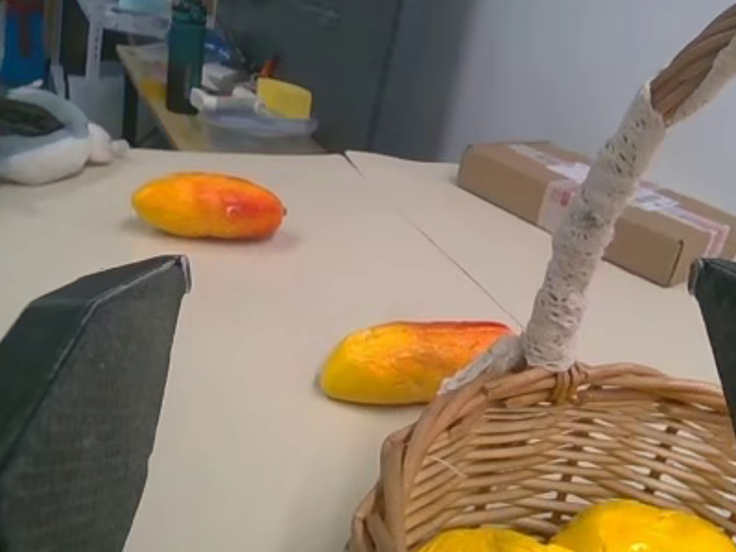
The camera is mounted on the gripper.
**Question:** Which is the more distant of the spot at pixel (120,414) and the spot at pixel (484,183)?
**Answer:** That's the spot at pixel (484,183).

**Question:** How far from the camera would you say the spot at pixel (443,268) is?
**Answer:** Somewhere near 59.0cm.

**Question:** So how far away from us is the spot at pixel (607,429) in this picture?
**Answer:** About 28.7cm from the camera.

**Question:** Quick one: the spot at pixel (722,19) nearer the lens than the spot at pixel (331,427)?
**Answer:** yes

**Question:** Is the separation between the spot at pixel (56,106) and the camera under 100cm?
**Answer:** yes

